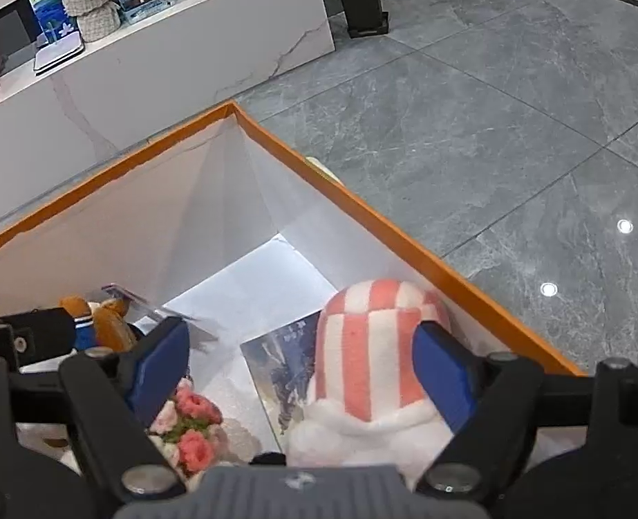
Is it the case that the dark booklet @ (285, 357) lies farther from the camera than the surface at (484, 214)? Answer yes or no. no
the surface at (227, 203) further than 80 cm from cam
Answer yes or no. no
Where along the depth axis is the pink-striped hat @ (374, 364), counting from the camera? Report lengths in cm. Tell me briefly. In camera coordinates, the pink-striped hat @ (374, 364) has a depth of 17.0 cm.
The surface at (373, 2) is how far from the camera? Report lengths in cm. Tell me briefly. The surface at (373, 2) lies at roughly 145.2 cm from the camera.
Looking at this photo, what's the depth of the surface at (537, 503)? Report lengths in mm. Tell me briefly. Relative to the camera, the surface at (537, 503) sits at a depth of 54 mm.
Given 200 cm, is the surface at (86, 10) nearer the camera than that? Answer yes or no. yes
